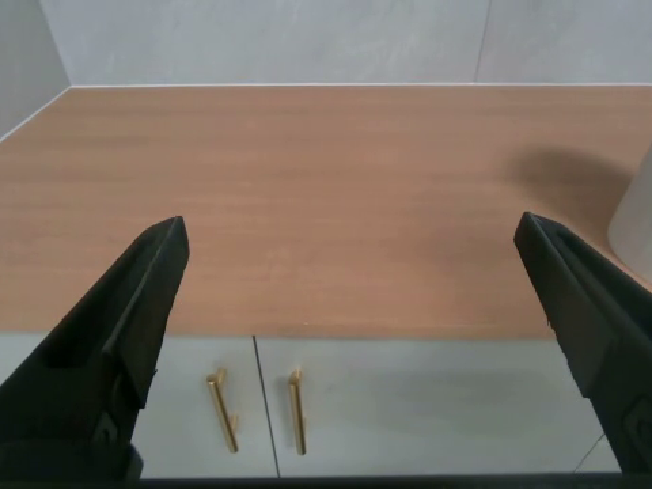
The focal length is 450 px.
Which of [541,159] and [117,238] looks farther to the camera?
[541,159]

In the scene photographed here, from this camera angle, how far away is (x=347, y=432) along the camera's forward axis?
0.558 meters

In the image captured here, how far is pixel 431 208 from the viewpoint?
0.544m

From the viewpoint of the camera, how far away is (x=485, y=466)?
2.055 ft

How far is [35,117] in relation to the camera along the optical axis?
29.93 inches

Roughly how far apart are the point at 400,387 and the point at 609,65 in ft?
2.683

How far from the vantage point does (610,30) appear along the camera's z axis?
0.839 m

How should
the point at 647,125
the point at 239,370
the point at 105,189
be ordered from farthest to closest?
the point at 647,125, the point at 105,189, the point at 239,370

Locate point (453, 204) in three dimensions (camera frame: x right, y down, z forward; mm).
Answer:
(159, -50, 551)

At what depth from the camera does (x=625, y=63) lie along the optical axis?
882mm

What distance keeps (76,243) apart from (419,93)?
2.208 feet

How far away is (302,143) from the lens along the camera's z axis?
0.684 metres

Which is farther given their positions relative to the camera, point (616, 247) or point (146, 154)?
point (146, 154)

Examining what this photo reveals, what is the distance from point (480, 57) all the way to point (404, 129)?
283mm

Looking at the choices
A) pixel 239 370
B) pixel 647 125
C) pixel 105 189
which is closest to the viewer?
pixel 239 370

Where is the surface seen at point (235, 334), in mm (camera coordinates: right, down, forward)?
(-86, 87, 419)

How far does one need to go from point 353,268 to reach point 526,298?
0.554 feet

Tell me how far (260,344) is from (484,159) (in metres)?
0.433

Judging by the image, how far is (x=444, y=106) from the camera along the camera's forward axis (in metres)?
0.818

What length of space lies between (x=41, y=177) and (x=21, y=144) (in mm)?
136

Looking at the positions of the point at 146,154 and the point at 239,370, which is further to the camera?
the point at 146,154

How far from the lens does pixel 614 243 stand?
0.470m

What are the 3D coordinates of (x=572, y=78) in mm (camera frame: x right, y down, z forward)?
(503, -339, 895)
